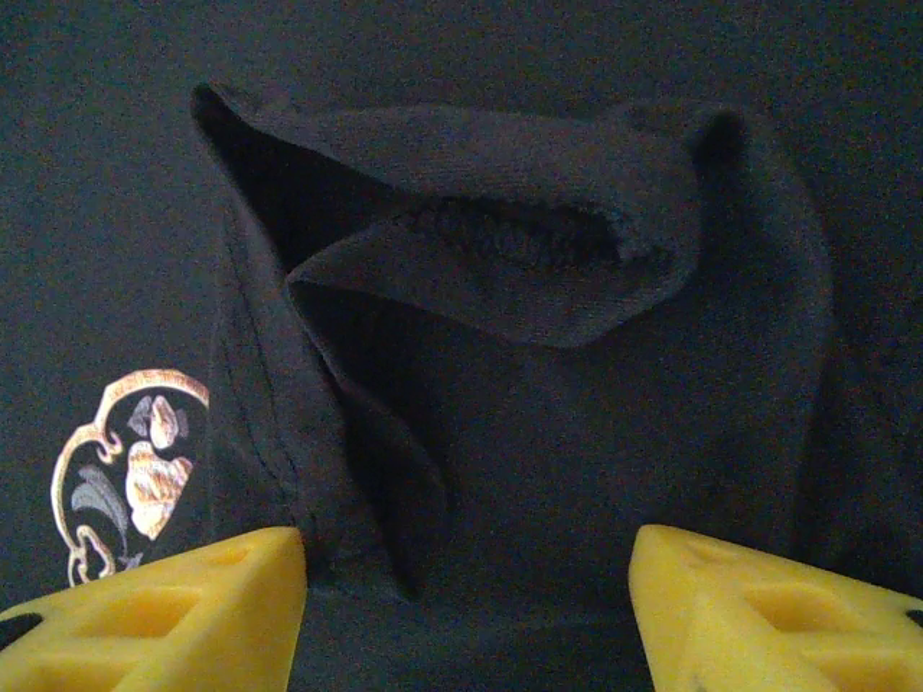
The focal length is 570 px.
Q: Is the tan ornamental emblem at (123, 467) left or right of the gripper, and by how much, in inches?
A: Looks like 3.8 in left.
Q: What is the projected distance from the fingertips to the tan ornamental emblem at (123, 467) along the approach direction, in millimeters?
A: Something like 58 mm.
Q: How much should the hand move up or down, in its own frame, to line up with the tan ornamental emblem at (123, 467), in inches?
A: It's 1.1 in down in the gripper's frame.
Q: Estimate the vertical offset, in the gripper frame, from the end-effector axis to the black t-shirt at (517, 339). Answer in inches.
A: Move 1.2 in up.
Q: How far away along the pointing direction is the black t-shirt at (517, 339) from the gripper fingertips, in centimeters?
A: That'd be 1.6 cm.
